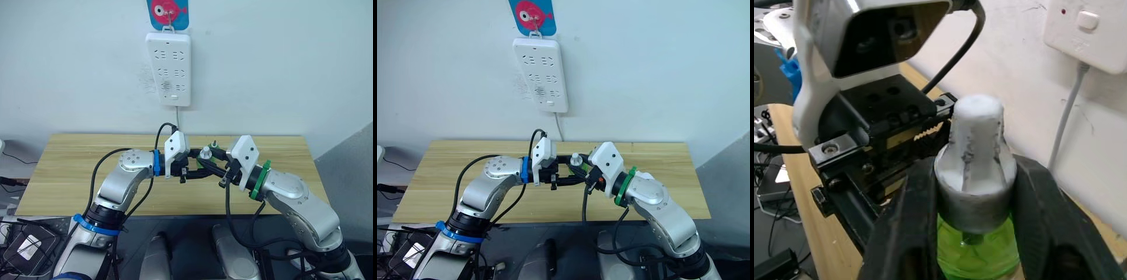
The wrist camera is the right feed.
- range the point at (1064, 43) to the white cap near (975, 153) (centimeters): 20.7
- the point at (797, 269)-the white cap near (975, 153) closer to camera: white cap near (975, 153)
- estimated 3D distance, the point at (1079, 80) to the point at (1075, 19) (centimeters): 7.0
